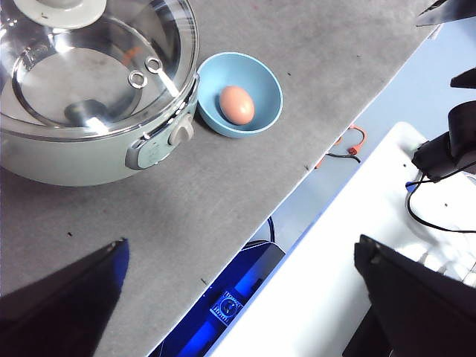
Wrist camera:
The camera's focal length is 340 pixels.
**in camera coordinates (x right, y up, z forward), what is the position of the lid? use cm.**
(-15.5, 10.6, 36.3)

**Tell me the coordinates of the small brown oval egg in the camera's frame of reference, where the axes are x right, y up, z forward, in cm.**
(-0.9, 10.2, 46.4)

